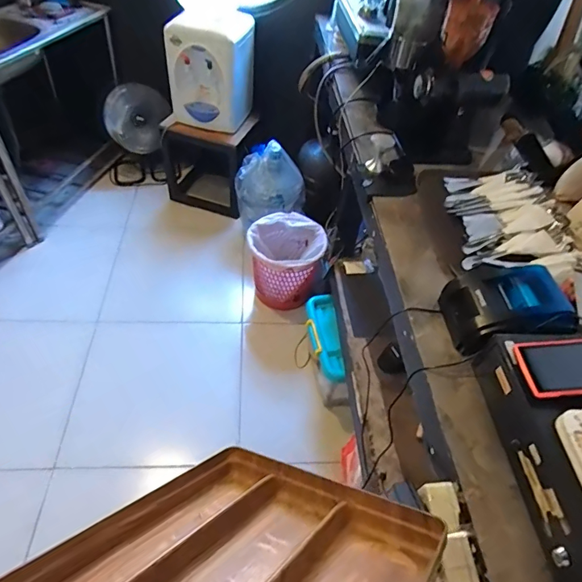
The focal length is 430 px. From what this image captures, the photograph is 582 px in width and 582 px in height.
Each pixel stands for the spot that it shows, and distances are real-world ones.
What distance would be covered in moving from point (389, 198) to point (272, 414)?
1.080 metres

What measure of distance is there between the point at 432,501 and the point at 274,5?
2007 mm

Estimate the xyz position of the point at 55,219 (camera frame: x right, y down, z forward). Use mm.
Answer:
(-1243, -376, 2265)

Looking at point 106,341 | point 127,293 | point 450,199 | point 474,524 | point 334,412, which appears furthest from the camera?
point 127,293

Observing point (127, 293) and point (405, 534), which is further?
point (127, 293)

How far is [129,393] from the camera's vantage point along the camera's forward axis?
1.814 metres

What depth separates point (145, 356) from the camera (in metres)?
1.892

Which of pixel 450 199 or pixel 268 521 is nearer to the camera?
pixel 268 521

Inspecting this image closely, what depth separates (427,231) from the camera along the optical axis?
3.079 feet

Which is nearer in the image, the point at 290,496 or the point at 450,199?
the point at 290,496

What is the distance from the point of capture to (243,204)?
228.8 centimetres

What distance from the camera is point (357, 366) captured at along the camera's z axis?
1223 millimetres

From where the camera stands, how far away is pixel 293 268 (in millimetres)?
1713

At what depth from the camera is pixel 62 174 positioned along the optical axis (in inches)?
89.94

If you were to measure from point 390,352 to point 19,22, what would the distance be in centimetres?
216.0

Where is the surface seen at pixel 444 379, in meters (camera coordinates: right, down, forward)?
(0.250, 0.144, 0.700)

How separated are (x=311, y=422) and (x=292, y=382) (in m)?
0.177

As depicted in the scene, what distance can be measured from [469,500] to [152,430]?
4.782 ft

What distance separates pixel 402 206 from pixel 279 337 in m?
1.004

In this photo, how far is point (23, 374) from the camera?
1754 millimetres

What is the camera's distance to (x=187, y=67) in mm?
1825

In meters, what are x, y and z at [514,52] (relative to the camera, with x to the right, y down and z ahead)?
(0.623, -0.668, 1.200)

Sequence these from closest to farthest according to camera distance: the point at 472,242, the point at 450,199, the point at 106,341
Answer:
the point at 472,242 → the point at 450,199 → the point at 106,341
